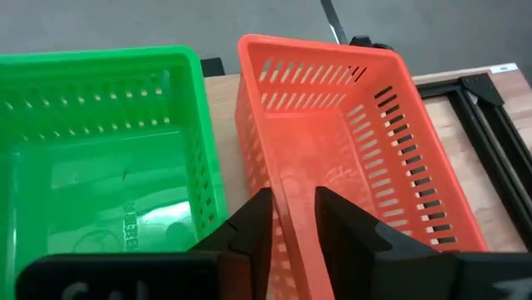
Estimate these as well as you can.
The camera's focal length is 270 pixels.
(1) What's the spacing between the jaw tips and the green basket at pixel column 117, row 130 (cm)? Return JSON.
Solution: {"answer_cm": 13.1}
